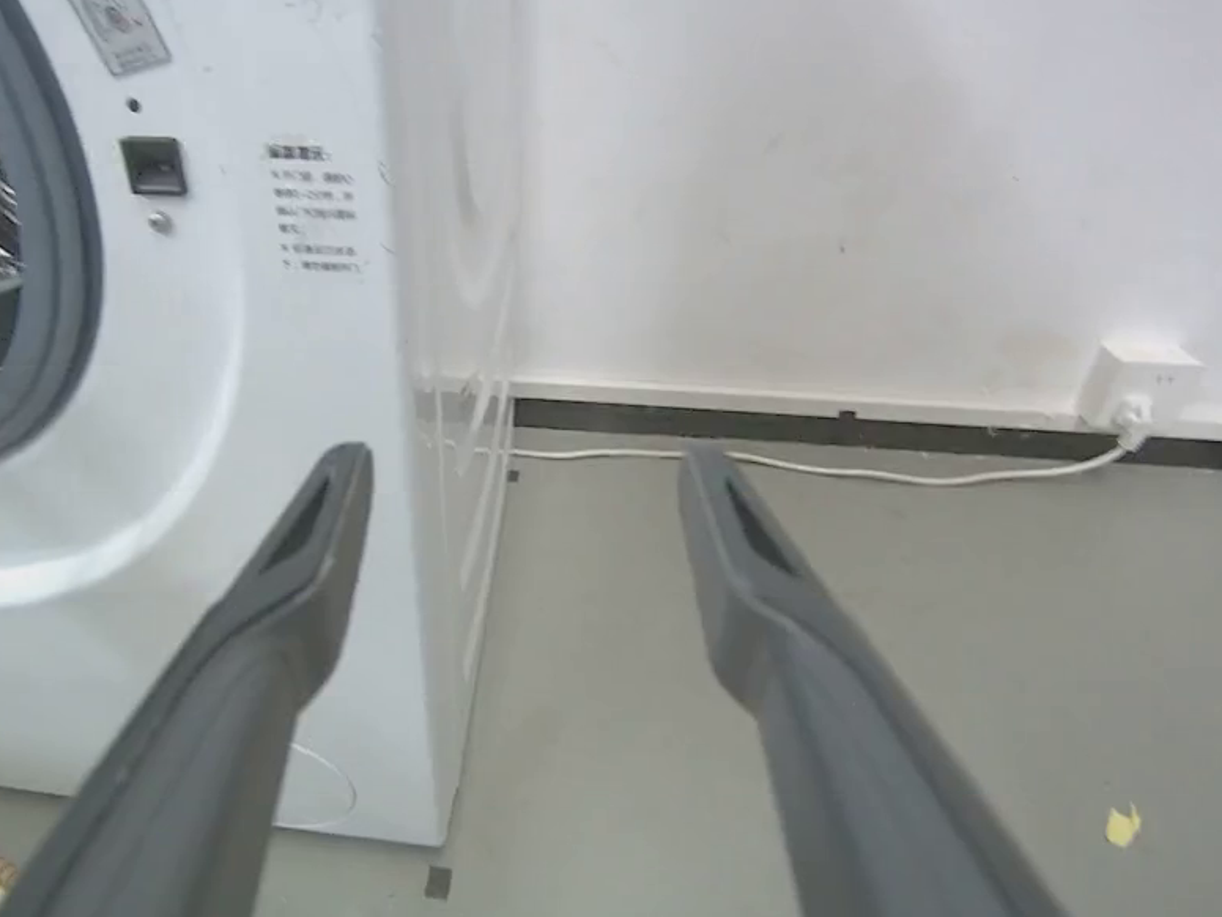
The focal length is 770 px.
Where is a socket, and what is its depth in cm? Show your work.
Location: (1148, 371)
Opposite edges: (1085, 383), (1196, 390)
Size in pixels = √((1196 - 1085)² + (390 - 383)²) = 111 px
Physical size ≈ 11.4 cm
Depth = focal length · physical size / size in pixels = 770 · 11.4 / 111 = 79.1 cm
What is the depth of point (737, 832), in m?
0.559
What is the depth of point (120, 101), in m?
0.279
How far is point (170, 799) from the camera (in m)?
0.062
